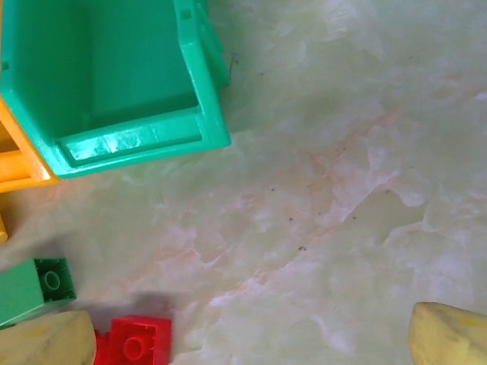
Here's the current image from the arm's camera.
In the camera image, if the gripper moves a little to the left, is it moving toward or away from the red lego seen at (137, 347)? toward
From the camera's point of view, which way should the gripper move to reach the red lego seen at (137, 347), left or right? left
